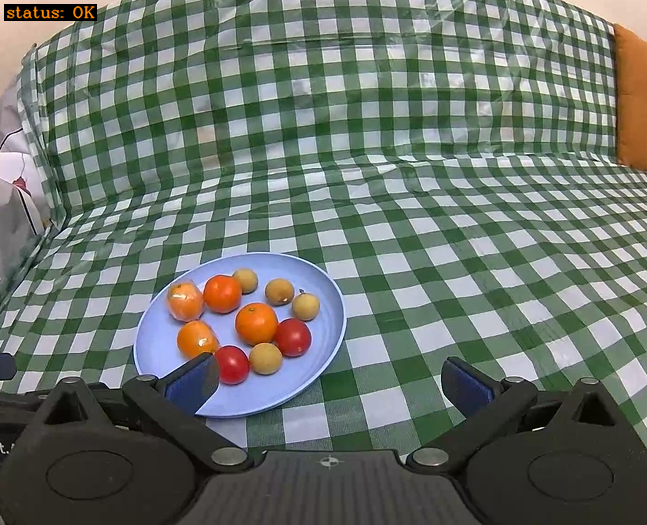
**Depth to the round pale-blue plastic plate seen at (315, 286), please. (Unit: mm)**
It's roughly 327 mm from the lens.

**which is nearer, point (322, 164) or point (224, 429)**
The closer one is point (224, 429).

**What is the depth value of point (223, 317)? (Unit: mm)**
309 mm, roughly.

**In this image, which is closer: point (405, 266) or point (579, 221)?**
The nearer one is point (405, 266).

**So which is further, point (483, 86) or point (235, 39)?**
Point (483, 86), it's more distant.

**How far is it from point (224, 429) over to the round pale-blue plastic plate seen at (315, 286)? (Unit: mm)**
159 mm

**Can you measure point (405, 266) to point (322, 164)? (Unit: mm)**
The distance is about 295 mm.

